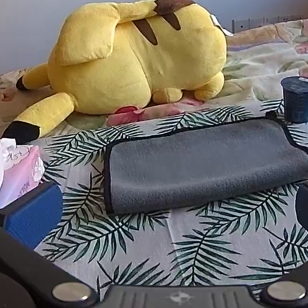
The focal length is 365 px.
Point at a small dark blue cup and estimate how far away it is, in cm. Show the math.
Position in the image: (298, 100)
Endpoints: (299, 75), (304, 123)
Apparent size = sqrt((304 - 299)^2 + (123 - 75)^2) = 48 px
Physical size: about 8.6 cm
Distance from the camera = focal length * physical size / apparent size = 365 * 8.6 / 48 = 65.4 cm
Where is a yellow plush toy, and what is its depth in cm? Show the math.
Position in the image: (130, 70)
Endpoints: (99, 3), (124, 111)
Apparent size = sqrt((124 - 99)^2 + (111 - 3)^2) = 111 px
Physical size: about 22.8 cm
Distance from the camera = focal length * physical size / apparent size = 365 * 22.8 / 111 = 75.0 cm
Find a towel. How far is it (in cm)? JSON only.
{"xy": [208, 166], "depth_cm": 51.2}
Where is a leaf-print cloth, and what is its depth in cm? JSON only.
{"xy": [233, 232], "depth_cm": 40.8}
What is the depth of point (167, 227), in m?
0.424
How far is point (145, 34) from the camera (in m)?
0.744
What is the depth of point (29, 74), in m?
0.846
